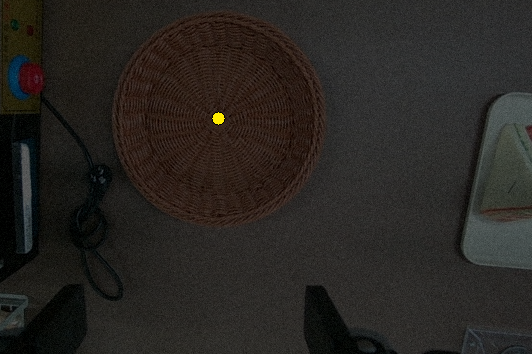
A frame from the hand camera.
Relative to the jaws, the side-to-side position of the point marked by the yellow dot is 0.4 cm right.
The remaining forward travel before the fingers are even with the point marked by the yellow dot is 40.3 cm.
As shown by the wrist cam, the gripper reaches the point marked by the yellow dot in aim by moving up.
